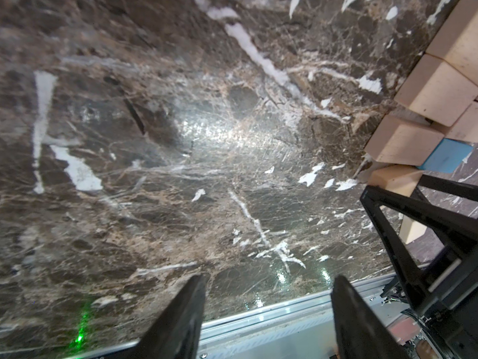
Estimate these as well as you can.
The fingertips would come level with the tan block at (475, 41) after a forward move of 8.0 centimetres.
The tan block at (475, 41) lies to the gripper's right.
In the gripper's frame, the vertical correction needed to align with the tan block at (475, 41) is 8.7 centimetres up.
